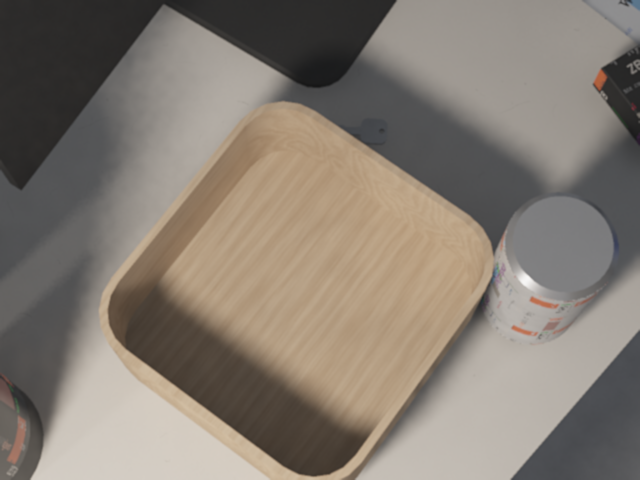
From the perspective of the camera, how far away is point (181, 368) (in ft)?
2.647

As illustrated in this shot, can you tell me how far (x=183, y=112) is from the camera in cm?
86.5

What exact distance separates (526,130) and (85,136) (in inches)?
12.14

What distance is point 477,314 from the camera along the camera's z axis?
32.34 inches

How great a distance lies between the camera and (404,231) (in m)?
0.836

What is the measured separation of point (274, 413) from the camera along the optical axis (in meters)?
0.798

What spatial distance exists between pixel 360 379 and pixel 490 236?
0.134m

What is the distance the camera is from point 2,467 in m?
0.720

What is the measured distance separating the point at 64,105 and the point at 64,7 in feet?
0.257

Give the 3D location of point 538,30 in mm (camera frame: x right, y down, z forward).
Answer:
(157, -151, 885)

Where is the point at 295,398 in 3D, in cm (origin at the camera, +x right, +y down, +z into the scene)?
(-1.6, 10.3, 80.1)

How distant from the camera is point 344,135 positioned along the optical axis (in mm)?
779

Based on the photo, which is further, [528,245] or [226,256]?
[226,256]

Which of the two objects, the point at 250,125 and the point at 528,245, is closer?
the point at 528,245

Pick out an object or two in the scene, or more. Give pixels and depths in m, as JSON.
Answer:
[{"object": "can", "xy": [549, 267], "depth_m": 0.704}]

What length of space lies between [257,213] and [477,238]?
0.528ft

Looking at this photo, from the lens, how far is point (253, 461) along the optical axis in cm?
75.5
